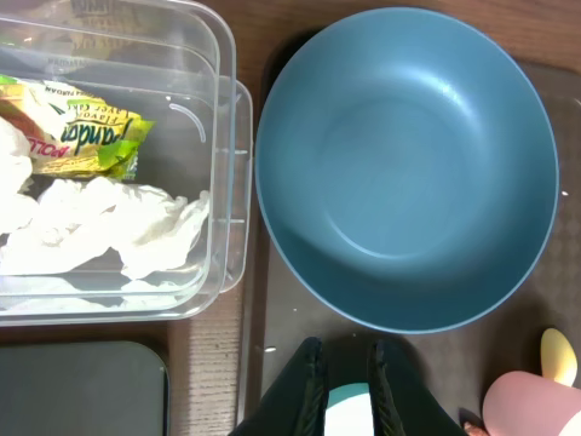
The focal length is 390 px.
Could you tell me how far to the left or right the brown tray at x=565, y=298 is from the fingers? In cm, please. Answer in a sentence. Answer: The arm's lateral step to align the jaws with the brown tray at x=565, y=298 is 18.5 centimeters to the right.
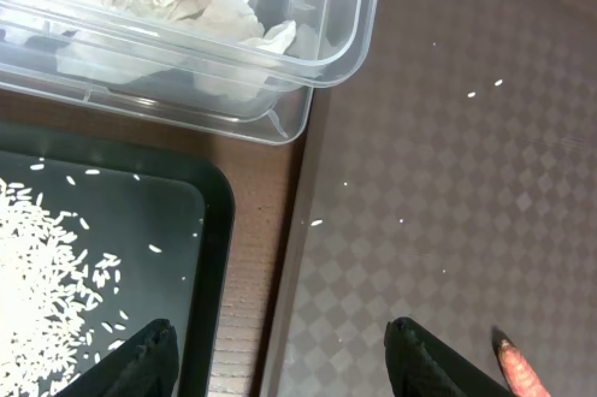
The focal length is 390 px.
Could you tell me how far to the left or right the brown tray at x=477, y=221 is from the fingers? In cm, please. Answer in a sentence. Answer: The arm's lateral step to align the jaws with the brown tray at x=477, y=221 is 13.9 centimeters to the right.
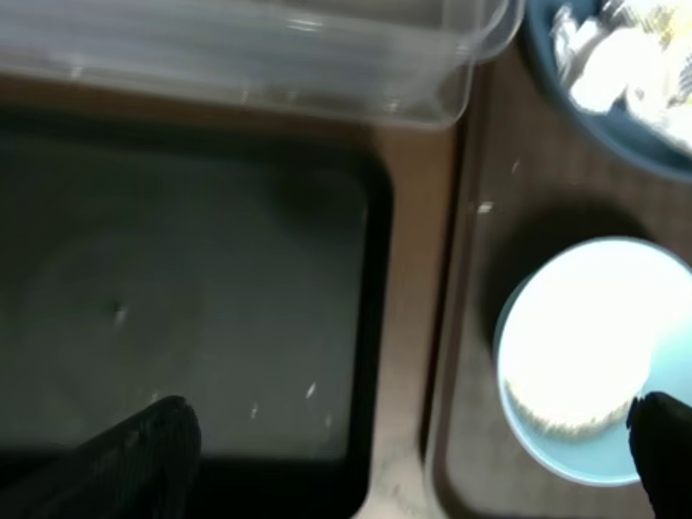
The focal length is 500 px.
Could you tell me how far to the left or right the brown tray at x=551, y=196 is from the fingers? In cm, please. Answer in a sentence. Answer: The arm's lateral step to align the jaws with the brown tray at x=551, y=196 is 8.2 centimeters to the right.
